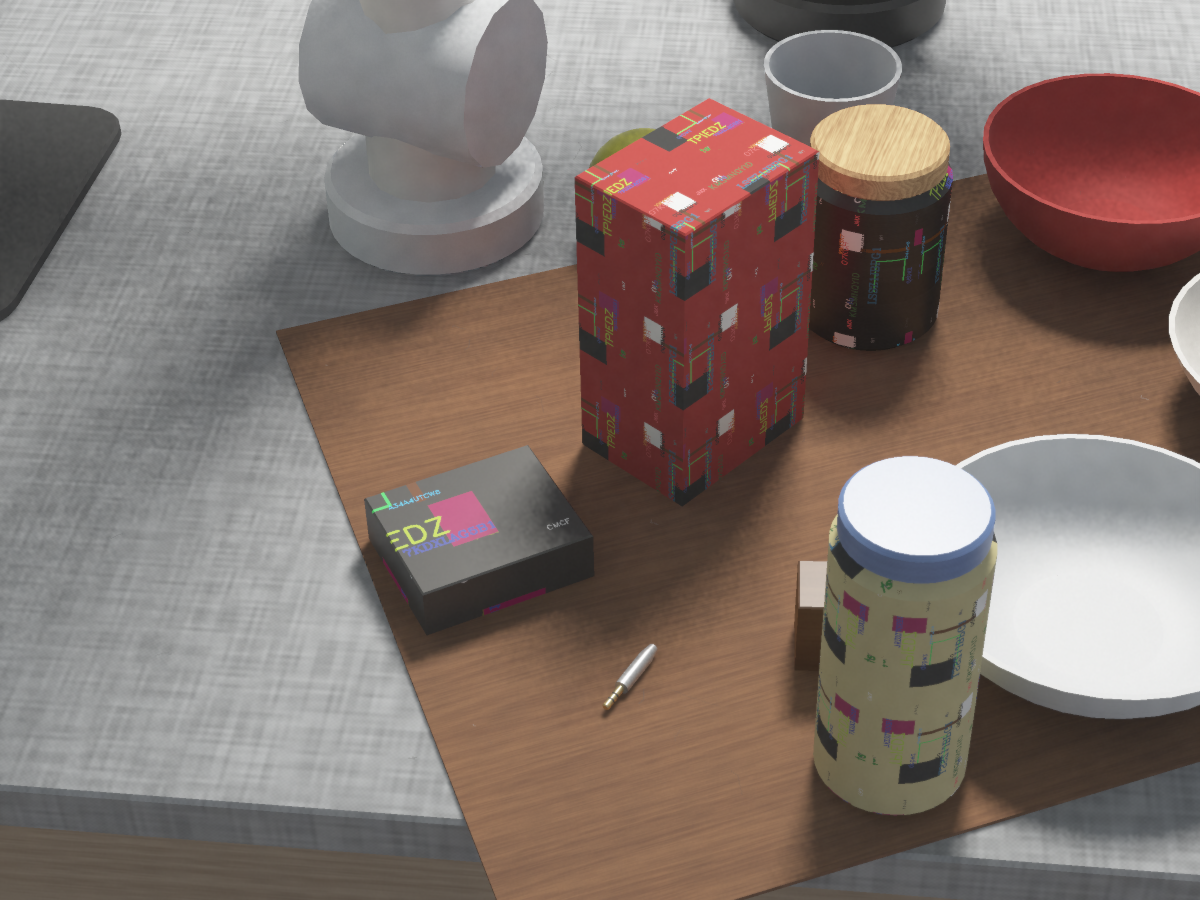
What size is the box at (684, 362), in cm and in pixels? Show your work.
Real size ≈ 19.3 cm
Opposite edges: (676, 502), (700, 103)
Apparent size = √((700 - 676)² + (502 - 103)²) = 400 px
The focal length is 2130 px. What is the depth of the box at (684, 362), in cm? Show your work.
Depth = focal length × real size / apparent size = 2130 × 19.3 / 400 = 102.8 cm
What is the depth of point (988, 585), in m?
0.828
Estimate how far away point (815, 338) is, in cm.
114.9
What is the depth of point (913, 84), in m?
1.346
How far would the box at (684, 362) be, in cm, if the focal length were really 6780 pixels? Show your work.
Depth = focal length × real size / apparent size = 6780 × 19.3 / 400 = 327.1 cm
